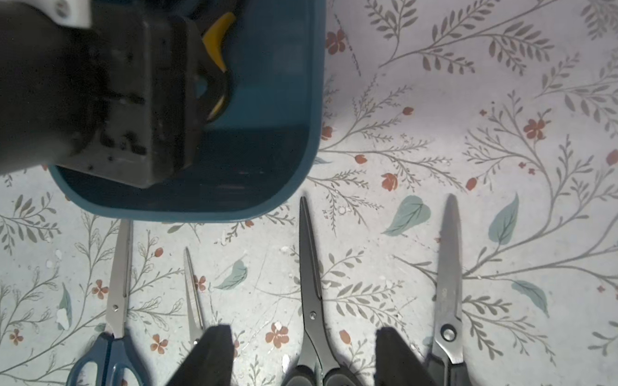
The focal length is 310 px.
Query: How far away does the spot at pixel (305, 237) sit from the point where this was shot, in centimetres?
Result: 22.2
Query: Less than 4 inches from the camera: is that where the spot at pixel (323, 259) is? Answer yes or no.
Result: no
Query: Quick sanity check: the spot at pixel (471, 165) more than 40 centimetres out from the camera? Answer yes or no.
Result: no
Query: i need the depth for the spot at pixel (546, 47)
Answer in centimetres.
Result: 20.3
